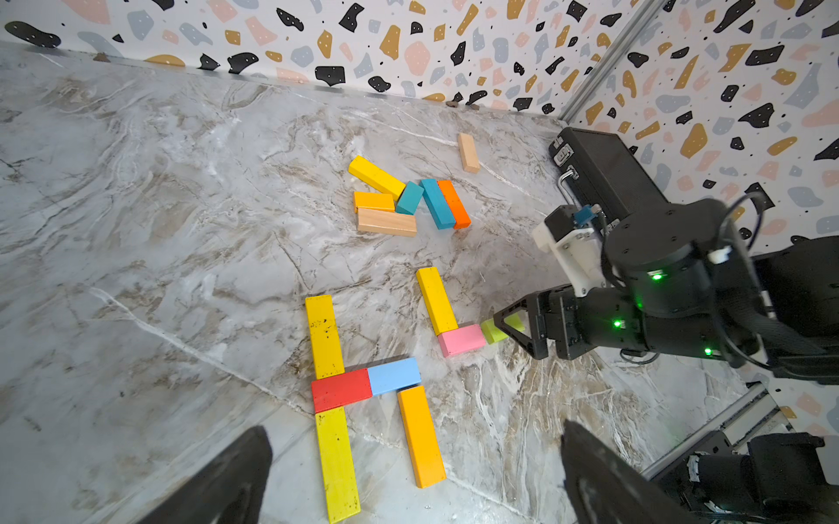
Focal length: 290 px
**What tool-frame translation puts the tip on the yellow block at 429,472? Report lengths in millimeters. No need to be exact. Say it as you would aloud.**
Sixteen millimetres right, then two hundred twenty-one millimetres down, then one hundred twenty-two millimetres forward.

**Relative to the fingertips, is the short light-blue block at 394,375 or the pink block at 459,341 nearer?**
The short light-blue block.

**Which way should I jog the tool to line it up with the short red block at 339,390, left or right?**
Left.

